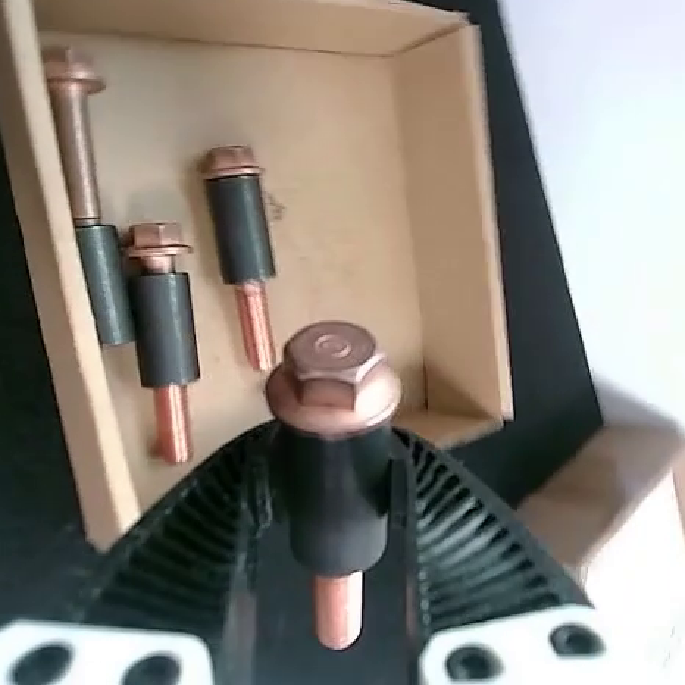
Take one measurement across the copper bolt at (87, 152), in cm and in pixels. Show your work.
Physical size ≈ 4.8 cm
Endpoints: (68, 46), (100, 218)
Apparent size = sqrt((100 - 68)^2 + (218 - 46)^2) = 175 px
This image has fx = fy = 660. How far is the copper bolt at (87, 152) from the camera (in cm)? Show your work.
Distance = focal length * physical size / apparent size = 660 * 4.8 / 175 = 18.1 cm
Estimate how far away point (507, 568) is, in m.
0.09
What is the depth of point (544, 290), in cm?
35.0
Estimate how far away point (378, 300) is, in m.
0.27
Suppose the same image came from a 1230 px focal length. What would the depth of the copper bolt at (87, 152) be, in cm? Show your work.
Distance = focal length * physical size / apparent size = 1230 * 4.8 / 175 = 33.7 cm
